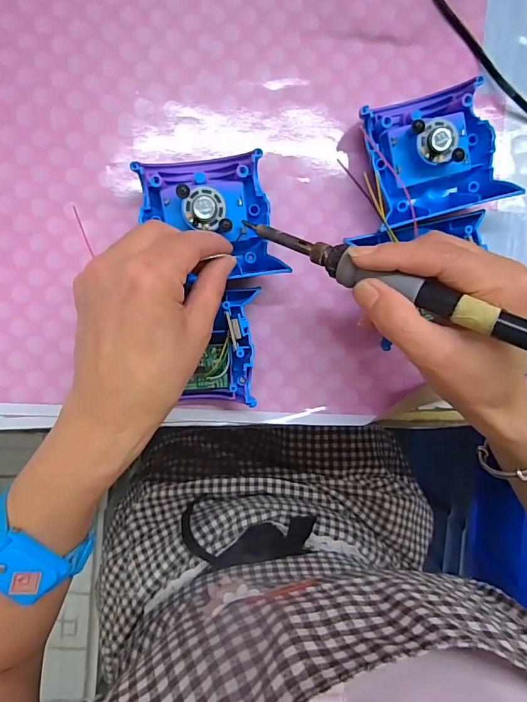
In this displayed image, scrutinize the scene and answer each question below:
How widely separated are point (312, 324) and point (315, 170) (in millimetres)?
110

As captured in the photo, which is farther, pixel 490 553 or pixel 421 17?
pixel 490 553

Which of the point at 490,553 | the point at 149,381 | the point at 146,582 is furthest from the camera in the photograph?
the point at 490,553

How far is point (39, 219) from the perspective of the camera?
302 millimetres

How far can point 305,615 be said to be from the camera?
222mm

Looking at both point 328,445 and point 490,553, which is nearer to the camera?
point 328,445

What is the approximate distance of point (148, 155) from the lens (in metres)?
0.30

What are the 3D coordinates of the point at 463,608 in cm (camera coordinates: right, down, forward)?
(10.6, 13.7, 23.1)

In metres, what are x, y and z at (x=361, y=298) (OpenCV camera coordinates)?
(0.052, -0.028, 0.232)

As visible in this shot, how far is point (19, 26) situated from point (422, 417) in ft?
1.30

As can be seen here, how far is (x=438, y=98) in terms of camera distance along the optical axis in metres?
0.30

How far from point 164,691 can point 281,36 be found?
40.1cm

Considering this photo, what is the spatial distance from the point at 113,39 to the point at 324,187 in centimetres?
17.6

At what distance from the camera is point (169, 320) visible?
0.706 ft

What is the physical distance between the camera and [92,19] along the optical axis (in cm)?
29.7

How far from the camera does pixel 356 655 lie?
19.0 centimetres

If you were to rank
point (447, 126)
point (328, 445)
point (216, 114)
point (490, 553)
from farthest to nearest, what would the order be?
point (490, 553)
point (328, 445)
point (216, 114)
point (447, 126)

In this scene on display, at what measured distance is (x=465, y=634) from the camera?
0.20 metres

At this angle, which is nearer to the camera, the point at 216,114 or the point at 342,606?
the point at 342,606

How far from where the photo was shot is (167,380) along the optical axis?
21.9 cm

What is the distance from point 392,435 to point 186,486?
0.883 feet

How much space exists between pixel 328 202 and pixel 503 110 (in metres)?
0.14

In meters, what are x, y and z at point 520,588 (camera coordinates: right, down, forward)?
(0.397, 0.367, 0.673)
